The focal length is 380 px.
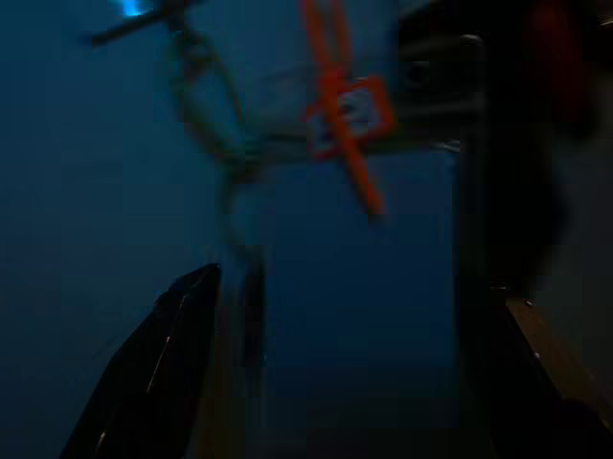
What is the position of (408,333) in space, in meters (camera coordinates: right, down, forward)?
(0.024, 0.024, 0.089)

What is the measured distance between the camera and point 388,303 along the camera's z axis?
0.09m

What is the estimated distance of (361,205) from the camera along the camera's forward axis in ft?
0.32

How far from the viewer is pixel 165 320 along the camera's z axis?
8.2 cm

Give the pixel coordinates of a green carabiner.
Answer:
[206,115]

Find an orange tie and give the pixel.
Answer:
(336, 115)

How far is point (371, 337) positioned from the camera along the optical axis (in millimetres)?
91

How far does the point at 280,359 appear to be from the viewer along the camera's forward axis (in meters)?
0.09

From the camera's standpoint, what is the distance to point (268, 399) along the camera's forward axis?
91 mm

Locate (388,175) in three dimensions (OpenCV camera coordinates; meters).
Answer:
(0.020, -0.014, 0.096)

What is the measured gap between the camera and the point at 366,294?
0.09m

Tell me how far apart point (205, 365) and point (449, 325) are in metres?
0.06

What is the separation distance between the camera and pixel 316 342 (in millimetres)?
95

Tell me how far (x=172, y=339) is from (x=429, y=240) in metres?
0.06

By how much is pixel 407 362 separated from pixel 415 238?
29 millimetres

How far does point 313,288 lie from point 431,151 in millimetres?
44
